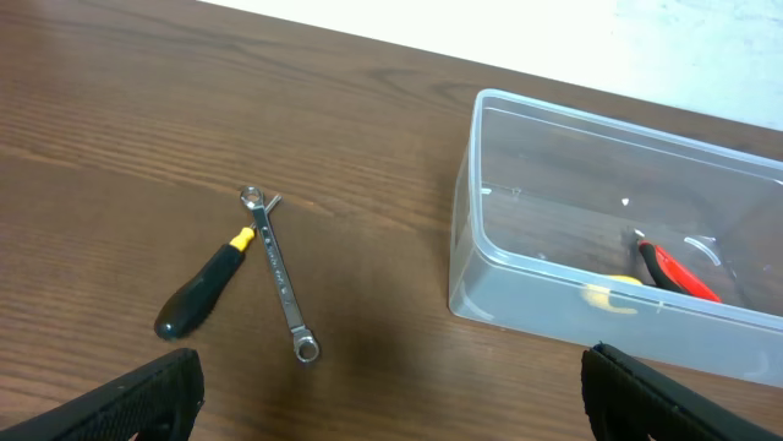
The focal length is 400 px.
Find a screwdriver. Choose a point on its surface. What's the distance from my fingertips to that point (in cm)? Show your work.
Where the fingertips would meet: pixel (390, 362), depth ~ 9.5 cm
Screwdriver: pixel (186, 310), depth ~ 26.5 cm
Ahead = object depth - fingertip depth = 26.5 - 9.5 = 17.0 cm
Right of the fingertips ~ -13.8 cm
Down from the fingertips ~ 2.6 cm
Straight-line distance = sqrt(ahead**2 + right**2 + down**2) = sqrt(17.0**2 + (-13.8)**2 + 2.6**2) = 22.0 cm
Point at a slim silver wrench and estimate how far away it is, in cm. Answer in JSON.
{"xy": [306, 344], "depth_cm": 27.5}
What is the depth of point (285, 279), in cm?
30.5
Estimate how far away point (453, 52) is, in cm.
60.1
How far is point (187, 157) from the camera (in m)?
0.384
